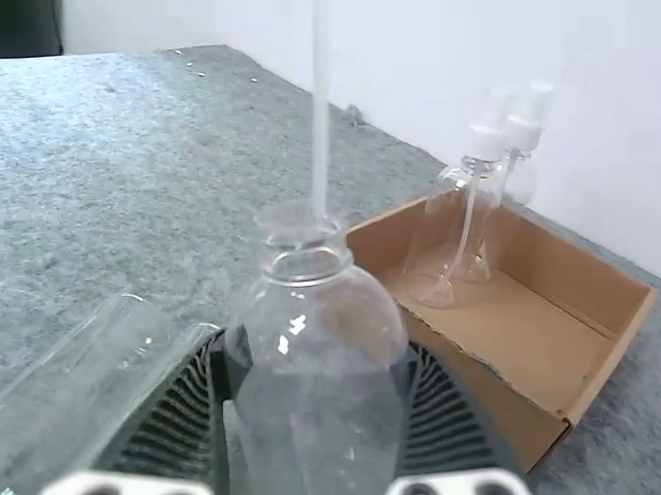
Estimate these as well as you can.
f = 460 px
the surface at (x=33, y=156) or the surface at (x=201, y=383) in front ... The surface at (x=201, y=383).
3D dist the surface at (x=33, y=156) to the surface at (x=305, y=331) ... 15 inches.
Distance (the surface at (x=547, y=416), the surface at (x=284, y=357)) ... 6 inches.
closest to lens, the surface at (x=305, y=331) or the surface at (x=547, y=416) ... The surface at (x=305, y=331).
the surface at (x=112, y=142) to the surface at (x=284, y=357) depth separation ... 13 inches.
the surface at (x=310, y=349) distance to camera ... 4 inches.
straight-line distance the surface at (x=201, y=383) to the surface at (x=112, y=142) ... 16 inches.
